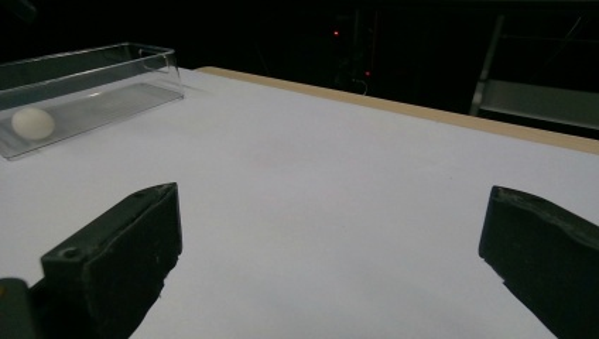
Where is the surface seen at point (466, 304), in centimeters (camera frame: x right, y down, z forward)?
(10.1, 8.0, 18.2)

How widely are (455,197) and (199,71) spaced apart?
575mm

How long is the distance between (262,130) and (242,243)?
7.46 inches

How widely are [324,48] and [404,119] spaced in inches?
51.55

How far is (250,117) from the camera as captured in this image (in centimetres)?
42.4

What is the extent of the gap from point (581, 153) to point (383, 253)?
10.26 inches

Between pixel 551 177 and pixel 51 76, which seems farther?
pixel 51 76

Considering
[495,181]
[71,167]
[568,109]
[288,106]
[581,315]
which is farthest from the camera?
[568,109]

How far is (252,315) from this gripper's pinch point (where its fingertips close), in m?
0.113

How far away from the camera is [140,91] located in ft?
1.491

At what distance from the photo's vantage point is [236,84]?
1.809 ft

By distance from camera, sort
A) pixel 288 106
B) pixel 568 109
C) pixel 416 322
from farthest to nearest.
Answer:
pixel 568 109 → pixel 288 106 → pixel 416 322

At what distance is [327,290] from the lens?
0.642 ft

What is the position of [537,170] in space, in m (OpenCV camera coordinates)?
(0.229, 0.000, 0.291)

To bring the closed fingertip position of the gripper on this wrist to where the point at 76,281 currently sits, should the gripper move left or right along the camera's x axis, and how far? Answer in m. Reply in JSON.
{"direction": "left", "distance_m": 0.049}

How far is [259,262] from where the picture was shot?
0.217 m

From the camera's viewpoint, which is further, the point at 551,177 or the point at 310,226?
the point at 551,177

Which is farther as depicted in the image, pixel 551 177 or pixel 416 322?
pixel 551 177

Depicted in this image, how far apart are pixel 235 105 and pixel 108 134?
177mm

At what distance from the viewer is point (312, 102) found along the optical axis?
45.5cm

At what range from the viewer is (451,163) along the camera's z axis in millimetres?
307

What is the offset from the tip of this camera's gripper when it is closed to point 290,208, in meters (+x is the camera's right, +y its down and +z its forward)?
(-0.016, 0.024, 0.151)

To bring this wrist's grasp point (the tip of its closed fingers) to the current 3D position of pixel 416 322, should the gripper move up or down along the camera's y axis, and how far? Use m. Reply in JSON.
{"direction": "down", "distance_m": 0.079}

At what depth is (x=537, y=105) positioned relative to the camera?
4.702ft

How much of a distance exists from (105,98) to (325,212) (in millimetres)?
355

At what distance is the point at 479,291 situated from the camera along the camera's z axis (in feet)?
0.619

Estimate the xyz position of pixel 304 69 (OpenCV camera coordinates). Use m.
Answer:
(0.033, -0.538, 1.640)
